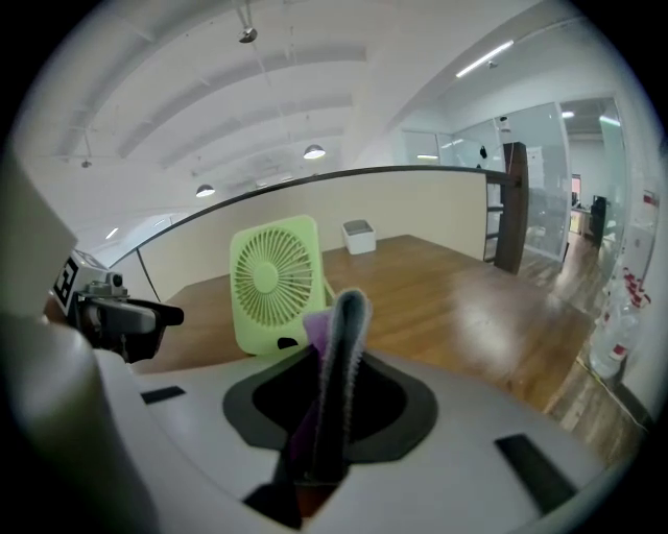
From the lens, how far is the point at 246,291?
17.7cm

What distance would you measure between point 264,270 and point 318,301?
0.072 meters

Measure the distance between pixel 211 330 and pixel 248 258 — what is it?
0.672 feet

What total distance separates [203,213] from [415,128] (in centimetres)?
408.1

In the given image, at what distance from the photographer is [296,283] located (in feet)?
0.518

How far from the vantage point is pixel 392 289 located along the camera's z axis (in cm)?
27.2

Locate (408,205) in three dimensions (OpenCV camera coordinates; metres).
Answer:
(0.291, -0.245, 0.572)

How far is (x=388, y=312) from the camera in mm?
218

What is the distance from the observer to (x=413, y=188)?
551 mm

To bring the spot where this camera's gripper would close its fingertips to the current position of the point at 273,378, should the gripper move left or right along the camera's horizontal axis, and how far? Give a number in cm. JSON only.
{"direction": "left", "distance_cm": 2.1}

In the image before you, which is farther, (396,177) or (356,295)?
(396,177)

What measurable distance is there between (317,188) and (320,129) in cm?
406.0

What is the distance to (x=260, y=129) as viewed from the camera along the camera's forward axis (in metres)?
2.863

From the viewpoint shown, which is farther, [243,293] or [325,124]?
[325,124]

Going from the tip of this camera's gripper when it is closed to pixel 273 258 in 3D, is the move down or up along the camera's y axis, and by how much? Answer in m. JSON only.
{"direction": "up", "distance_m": 0.063}

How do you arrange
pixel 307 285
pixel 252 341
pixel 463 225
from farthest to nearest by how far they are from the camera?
pixel 463 225, pixel 252 341, pixel 307 285

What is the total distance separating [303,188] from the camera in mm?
511

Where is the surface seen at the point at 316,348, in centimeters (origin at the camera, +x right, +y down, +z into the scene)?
(-1.3, 5.4, 9.7)

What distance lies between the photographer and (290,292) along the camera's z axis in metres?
0.159

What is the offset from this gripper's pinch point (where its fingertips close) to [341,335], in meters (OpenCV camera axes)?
(0.011, -0.009, -0.011)

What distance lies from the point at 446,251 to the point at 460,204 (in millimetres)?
437

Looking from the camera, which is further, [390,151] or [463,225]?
[390,151]

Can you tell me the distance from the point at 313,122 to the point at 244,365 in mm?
4662

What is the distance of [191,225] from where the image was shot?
0.491 m

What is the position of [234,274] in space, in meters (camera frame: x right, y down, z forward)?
(-0.133, 0.010, 0.185)

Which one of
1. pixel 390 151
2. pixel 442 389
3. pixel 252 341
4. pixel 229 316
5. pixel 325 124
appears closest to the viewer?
pixel 442 389

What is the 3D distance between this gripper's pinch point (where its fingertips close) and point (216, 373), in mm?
72
